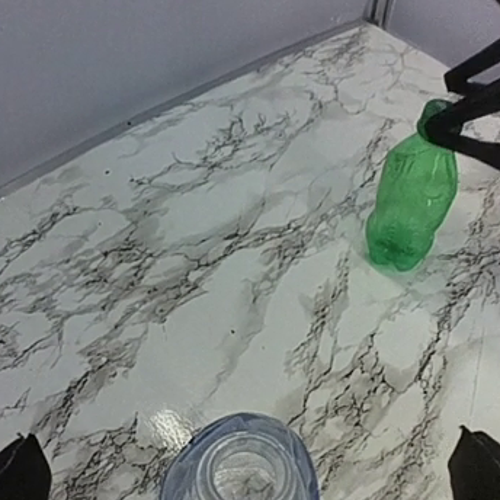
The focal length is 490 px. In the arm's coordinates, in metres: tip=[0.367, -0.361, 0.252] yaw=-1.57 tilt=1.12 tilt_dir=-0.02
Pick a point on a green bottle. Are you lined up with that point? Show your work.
Green bottle: at (416, 192)
Going straight down, the gripper lands at: (247, 497)
Gap right in the picture: about 0.127 m
Gap up in the picture: about 0.215 m
Picture right, in the arm's axes = (cos(yaw), sin(yaw)) = (cos(-1.57), sin(-1.57)) = (0.001, -1.000)
Picture up, in the arm's axes = (-sin(yaw), cos(yaw)) = (1.000, 0.001)
Move = gap right * picture right + gap up * picture up = 0.127 * (0.001, -1.000) + 0.215 * (1.000, 0.001) = (0.215, -0.127) m
New position = tip + move = (0.367, -0.361) + (0.215, -0.127) = (0.582, -0.488) m
Length of the move = sqrt(0.215^2 + (-0.127)^2) = 0.250 m
Lined up (within 0.02 m)? 0.250 >= 0.02, so no
